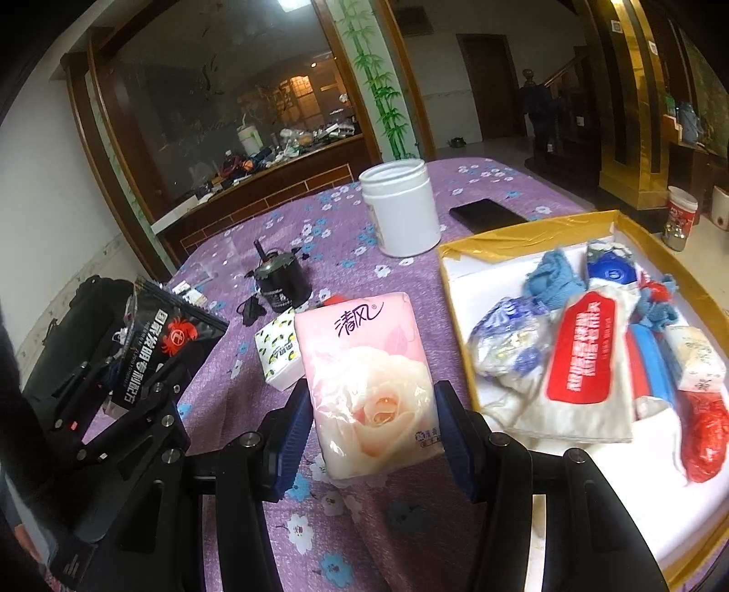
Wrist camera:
In this picture, how far from the camera is the pink tissue pack located at (x=368, y=387)? [inches] Just the number.
Answer: 4.4
Find the depth of the box located at (x=524, y=232). [inches] Just the number.
Answer: 9.5
Pick the farther one: the point at (x=197, y=219) or the point at (x=213, y=305).
Answer: point at (x=197, y=219)
What's the depth of the point at (x=312, y=327) in this frame? [inches] Just the number.
Answer: 4.8
